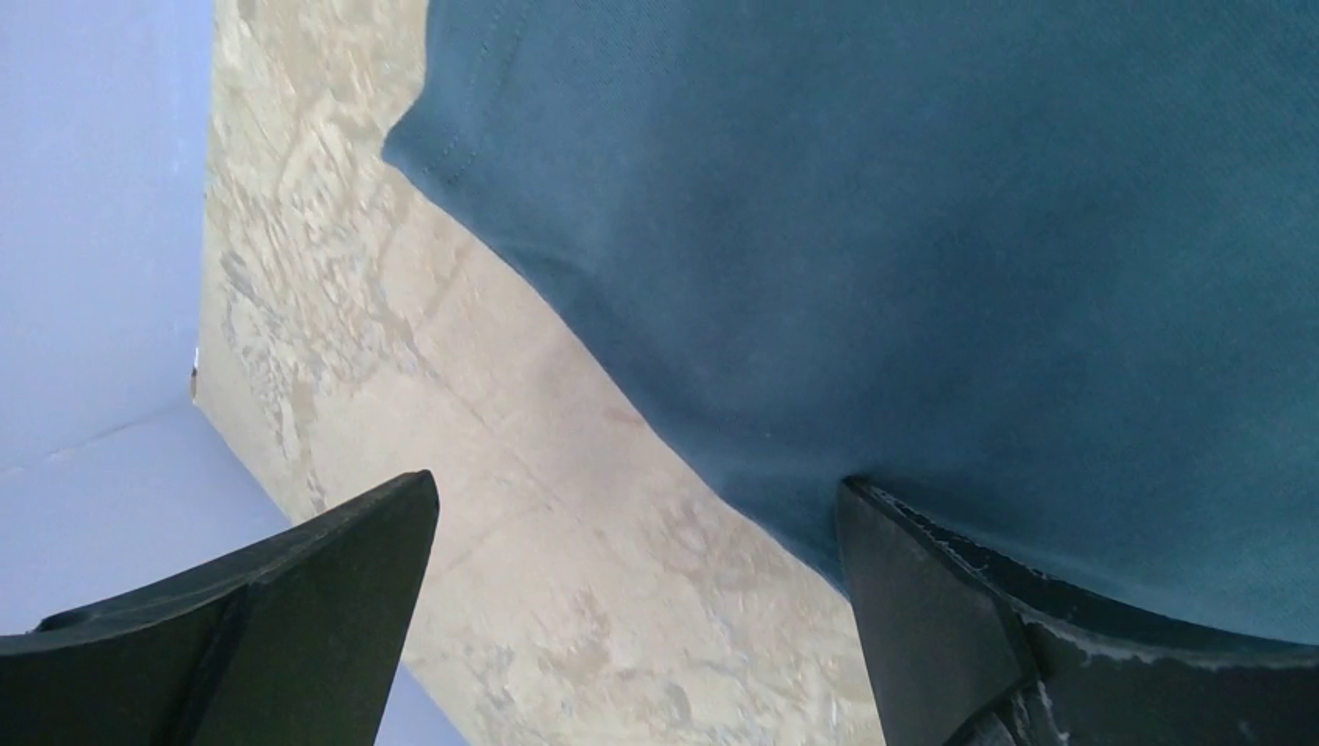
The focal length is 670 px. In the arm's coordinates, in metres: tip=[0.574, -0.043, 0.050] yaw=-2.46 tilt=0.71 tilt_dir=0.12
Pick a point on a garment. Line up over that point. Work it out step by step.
Garment: at (909, 232)
Where the gripper would land: (694, 439)
Offset right in the picture ≈ 0.043 m
Offset up in the picture ≈ 0.059 m
Picture right, in the arm's axes = (cos(yaw), sin(yaw)) = (cos(-2.46), sin(-2.46)) = (-0.777, -0.630)
Picture up, in the arm's axes = (-sin(yaw), cos(yaw)) = (0.630, -0.777)
Move = offset right × picture right + offset up × picture up = 0.043 × (-0.777, -0.630) + 0.059 × (0.630, -0.777) = (0.004, -0.073) m
Goal = tip + move = (0.574, -0.043) + (0.004, -0.073) = (0.578, -0.116) m
Length of the move = √(0.004² + (-0.073)²) = 0.073 m
Lined up before the move (within 0.02 m)? 0.073 ≥ 0.02, so no
